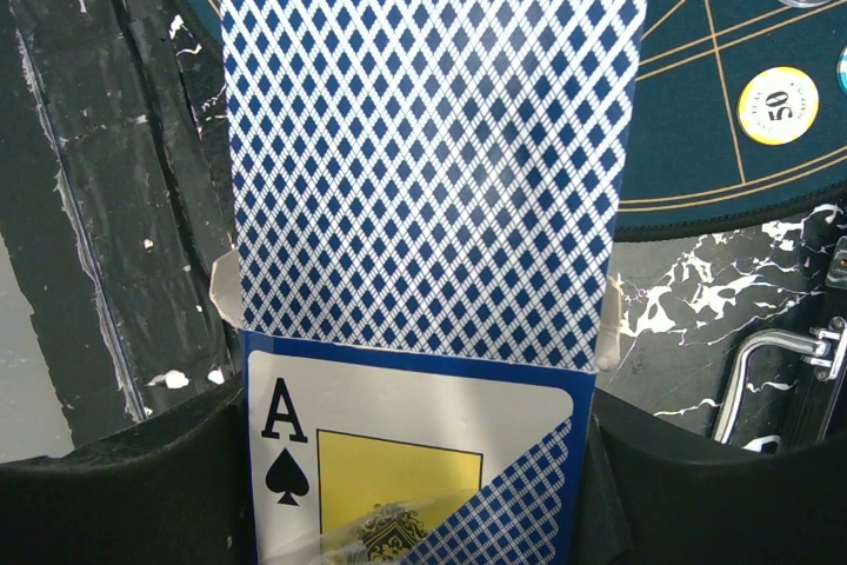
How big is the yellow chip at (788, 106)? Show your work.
Physical size ≈ 4.1 cm
Edges: (738, 106), (818, 106)
Size in pixels = 818 − 738 = 80 px
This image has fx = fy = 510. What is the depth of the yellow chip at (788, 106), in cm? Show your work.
Distance from the camera = focal length × physical size ÷ size in pixels = 510 × 4.1 ÷ 80 = 26.1 cm
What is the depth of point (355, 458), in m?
0.091
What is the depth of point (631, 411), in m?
0.092
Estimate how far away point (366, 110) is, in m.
0.077
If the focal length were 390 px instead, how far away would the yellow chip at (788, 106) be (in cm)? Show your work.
Distance from the camera = focal length × physical size ÷ size in pixels = 390 × 4.1 ÷ 80 = 20.0 cm
